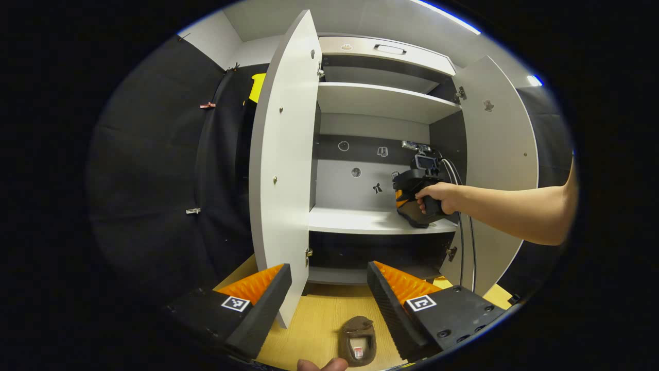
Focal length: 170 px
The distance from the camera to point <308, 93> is 0.292 metres.
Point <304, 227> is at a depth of 0.362 metres.
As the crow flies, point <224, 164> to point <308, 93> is 0.761 metres.
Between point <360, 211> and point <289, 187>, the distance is 0.406 metres.
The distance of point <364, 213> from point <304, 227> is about 0.286 metres.
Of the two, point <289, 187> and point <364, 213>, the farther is point <364, 213>.
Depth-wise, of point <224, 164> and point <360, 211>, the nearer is point <360, 211>.
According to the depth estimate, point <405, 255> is 0.549 metres from the camera.
